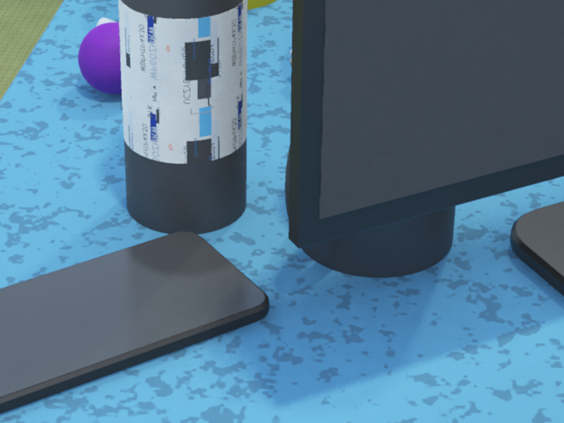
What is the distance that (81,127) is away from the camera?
0.932m

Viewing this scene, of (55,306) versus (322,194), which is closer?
(322,194)

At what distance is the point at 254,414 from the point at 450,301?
0.403 ft

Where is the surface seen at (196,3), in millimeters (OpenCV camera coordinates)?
(-38, -94, 778)

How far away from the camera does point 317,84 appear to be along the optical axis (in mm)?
634

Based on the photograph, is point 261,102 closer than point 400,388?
No

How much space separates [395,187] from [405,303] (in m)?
0.128

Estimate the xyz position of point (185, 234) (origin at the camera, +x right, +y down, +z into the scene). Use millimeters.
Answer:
(-46, 11, 825)

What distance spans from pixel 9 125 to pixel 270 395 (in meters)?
0.276

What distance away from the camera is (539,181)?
0.713m

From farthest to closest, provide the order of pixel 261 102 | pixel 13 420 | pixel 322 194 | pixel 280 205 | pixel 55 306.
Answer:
pixel 261 102 > pixel 280 205 > pixel 55 306 > pixel 13 420 > pixel 322 194

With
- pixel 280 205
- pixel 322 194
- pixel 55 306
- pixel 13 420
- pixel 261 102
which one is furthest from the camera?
pixel 261 102

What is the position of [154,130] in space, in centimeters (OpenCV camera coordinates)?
(-6.0, -3.8, 81.4)

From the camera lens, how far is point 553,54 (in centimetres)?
68.2

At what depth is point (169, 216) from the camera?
32.90 inches

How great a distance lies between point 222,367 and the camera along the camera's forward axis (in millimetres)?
749

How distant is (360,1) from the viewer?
62.5 cm

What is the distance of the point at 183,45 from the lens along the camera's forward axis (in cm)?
78.7

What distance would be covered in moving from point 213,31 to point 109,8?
28.9 centimetres

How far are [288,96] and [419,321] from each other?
22.6 cm

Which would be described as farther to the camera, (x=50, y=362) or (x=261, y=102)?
(x=261, y=102)

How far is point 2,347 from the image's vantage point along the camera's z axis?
2.445 ft

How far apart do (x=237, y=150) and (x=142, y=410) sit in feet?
0.533
